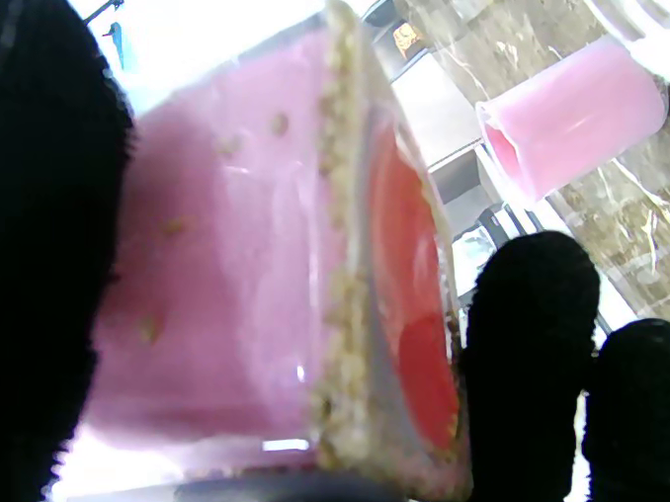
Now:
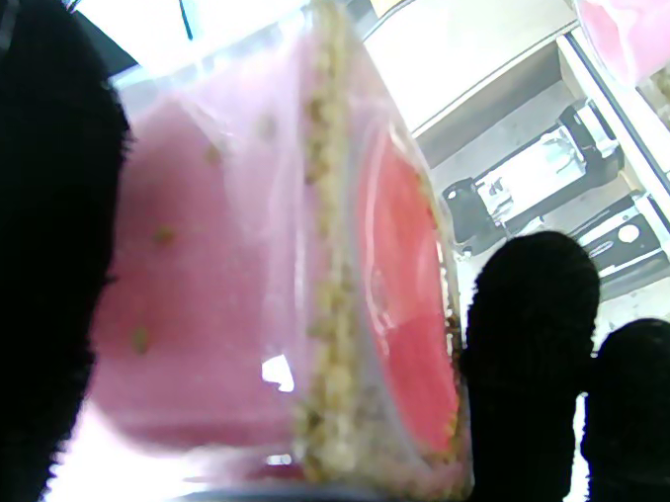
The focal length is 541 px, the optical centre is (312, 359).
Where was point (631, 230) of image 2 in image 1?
hidden
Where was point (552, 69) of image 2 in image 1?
[472, 175]
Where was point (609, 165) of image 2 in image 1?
hidden
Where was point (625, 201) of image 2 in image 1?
hidden
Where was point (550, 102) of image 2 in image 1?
[471, 204]
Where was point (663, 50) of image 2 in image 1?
[559, 173]
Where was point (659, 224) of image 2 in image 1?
hidden
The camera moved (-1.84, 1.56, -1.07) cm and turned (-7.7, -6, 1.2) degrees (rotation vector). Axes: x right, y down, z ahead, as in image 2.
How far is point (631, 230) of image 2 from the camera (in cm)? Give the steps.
In image 1: hidden, so can't triangulate
Depth: about 61.5 cm
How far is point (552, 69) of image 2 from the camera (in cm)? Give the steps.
In image 1: (472, 175)
Lens distortion: small
Corrected for the turn = (472, 175) rotated by (7.7, 6, -1.2) degrees = (543, 76)
Shift in x = 543 - 552 = -9 px, too small to triangulate
Depth: about 73.4 cm
